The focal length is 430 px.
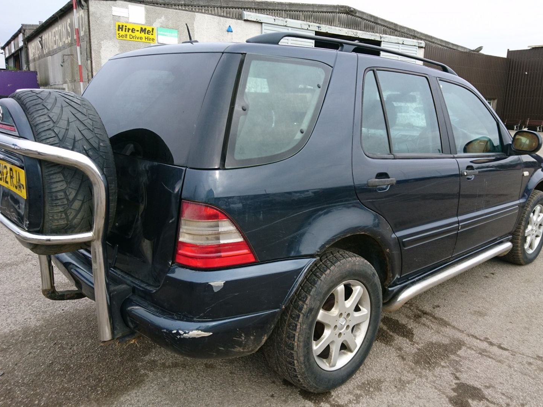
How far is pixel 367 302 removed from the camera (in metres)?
2.46

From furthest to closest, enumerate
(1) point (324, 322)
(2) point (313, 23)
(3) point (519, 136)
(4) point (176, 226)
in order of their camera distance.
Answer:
(2) point (313, 23) > (3) point (519, 136) > (1) point (324, 322) > (4) point (176, 226)

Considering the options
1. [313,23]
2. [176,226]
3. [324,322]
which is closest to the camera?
[176,226]

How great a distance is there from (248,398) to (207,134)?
1.42 meters

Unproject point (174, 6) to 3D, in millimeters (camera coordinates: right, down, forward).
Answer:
(-2589, -5302, 11682)

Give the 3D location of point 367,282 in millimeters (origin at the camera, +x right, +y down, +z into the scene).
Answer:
(544, 447, 2380)

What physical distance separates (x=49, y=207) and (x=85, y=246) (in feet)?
0.90

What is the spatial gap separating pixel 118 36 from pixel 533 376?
37.2 ft

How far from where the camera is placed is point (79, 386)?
2.39m

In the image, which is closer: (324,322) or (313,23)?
(324,322)

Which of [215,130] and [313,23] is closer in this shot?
[215,130]

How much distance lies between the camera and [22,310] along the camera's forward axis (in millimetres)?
3232

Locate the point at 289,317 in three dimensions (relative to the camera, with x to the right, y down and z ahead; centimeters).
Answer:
(9, 56, 210)

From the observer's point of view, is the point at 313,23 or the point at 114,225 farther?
the point at 313,23

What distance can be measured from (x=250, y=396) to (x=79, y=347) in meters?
1.18

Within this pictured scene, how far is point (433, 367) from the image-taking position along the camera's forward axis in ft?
8.42

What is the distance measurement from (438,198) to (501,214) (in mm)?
1107

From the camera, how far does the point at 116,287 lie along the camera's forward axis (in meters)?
2.05

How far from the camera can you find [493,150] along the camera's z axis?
3.47 metres

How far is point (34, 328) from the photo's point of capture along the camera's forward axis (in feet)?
9.78

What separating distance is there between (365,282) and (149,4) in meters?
11.2

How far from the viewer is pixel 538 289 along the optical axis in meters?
3.70

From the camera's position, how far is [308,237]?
2057 millimetres
